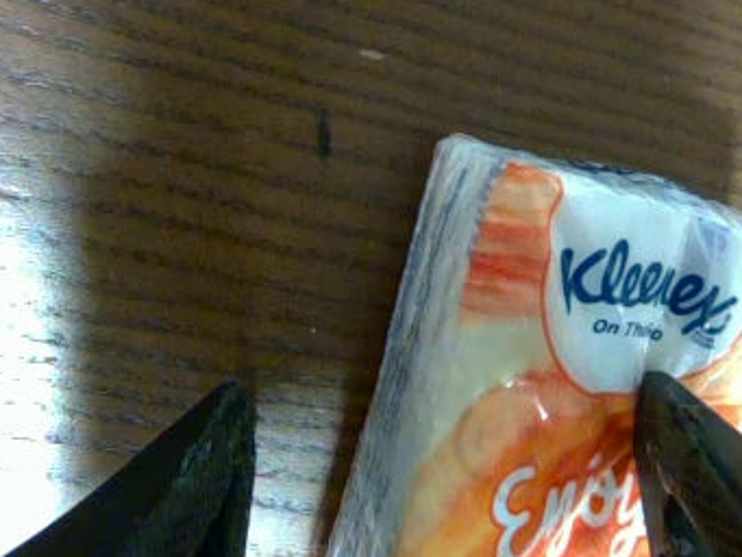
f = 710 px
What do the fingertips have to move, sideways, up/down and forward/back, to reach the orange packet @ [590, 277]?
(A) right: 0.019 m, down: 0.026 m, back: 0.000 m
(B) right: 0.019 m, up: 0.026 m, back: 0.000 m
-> B
